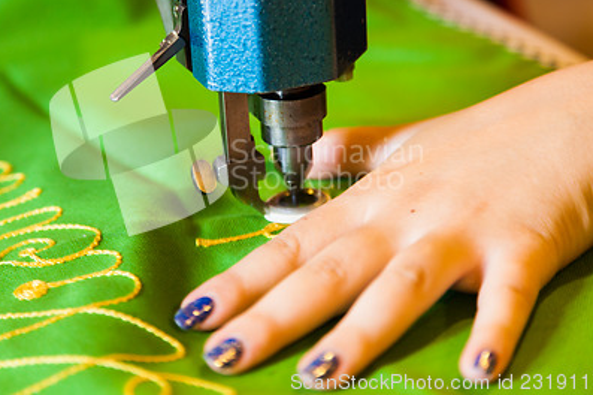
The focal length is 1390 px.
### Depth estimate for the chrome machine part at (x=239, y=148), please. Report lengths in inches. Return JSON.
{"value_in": 18.5}

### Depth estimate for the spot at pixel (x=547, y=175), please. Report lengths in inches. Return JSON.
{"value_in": 17.8}

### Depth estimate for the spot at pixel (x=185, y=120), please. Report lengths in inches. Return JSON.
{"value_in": 22.6}

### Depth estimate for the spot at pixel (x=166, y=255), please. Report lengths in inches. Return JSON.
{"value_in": 18.5}

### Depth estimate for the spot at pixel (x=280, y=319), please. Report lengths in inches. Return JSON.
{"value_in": 16.3}

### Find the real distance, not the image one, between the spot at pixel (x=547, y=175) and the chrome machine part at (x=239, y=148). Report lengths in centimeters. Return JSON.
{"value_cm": 10.2}

